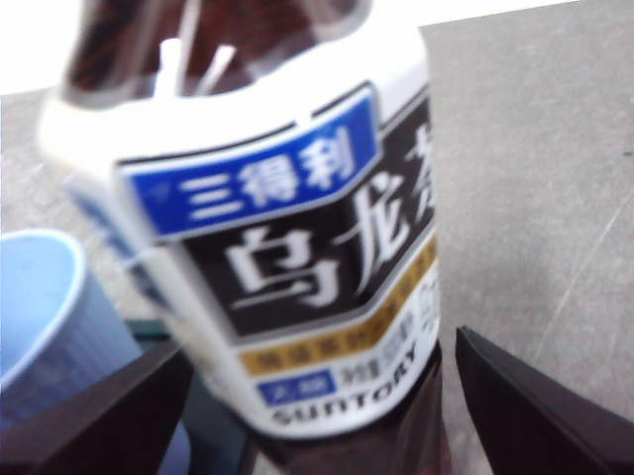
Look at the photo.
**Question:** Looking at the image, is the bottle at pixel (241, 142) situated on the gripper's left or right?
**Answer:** left

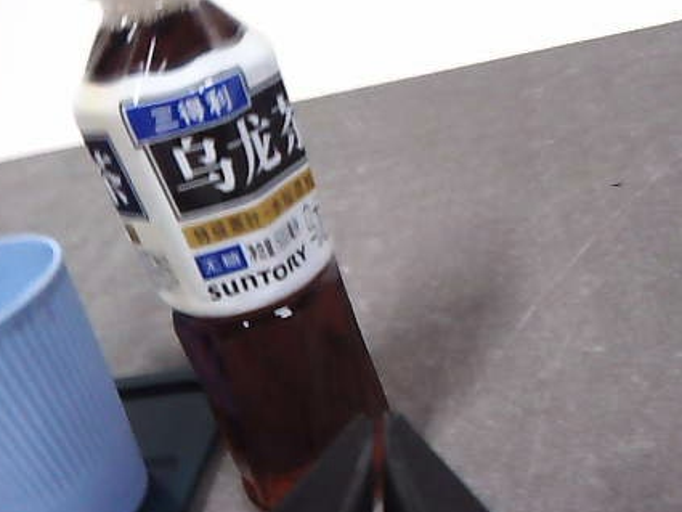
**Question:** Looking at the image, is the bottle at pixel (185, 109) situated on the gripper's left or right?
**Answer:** left

